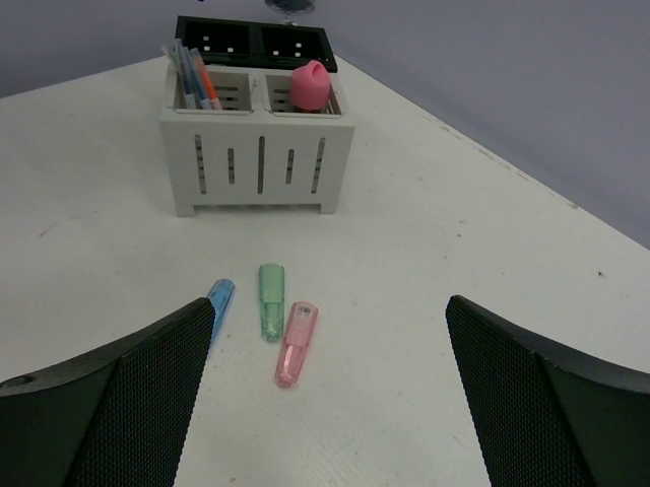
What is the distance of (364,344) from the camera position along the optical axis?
39.6cm

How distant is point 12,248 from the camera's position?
39.8 centimetres

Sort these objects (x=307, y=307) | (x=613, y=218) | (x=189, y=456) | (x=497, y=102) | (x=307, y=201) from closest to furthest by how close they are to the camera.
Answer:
1. (x=189, y=456)
2. (x=307, y=307)
3. (x=307, y=201)
4. (x=613, y=218)
5. (x=497, y=102)

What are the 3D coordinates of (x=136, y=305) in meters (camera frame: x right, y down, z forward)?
(-0.189, 0.054, 0.382)

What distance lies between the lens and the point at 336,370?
374 millimetres

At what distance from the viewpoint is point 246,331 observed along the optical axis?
38.4 centimetres

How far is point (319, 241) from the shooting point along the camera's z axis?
469 mm

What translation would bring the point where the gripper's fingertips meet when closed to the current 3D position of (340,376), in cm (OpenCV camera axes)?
(0.8, 10.0, 22.2)

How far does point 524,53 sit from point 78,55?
26.62 inches

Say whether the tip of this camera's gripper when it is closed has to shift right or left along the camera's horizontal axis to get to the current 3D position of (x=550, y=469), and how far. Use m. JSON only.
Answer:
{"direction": "right", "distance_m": 0.046}

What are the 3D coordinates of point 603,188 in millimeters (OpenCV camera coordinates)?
(408, -93, 595)

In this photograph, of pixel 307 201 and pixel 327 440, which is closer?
pixel 327 440

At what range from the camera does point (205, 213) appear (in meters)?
0.47

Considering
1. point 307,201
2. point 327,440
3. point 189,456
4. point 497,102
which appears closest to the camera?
point 189,456

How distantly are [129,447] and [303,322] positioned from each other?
0.30m

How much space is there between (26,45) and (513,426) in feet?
2.45

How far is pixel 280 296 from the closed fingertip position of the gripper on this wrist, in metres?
0.26

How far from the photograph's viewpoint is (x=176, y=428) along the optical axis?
4.48 inches

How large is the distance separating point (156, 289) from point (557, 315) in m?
0.44

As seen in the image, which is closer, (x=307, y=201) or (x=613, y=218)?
(x=307, y=201)

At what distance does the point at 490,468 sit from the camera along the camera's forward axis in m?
0.11

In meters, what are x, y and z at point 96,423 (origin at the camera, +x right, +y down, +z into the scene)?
(-0.046, 0.034, 0.076)

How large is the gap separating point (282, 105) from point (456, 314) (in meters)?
0.39

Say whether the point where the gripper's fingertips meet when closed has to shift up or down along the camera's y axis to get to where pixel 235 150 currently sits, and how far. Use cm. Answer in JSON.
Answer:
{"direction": "up", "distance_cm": 11.8}

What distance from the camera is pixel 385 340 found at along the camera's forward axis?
40.2 cm

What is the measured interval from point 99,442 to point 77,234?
0.41 metres

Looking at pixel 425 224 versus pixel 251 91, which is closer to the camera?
pixel 251 91
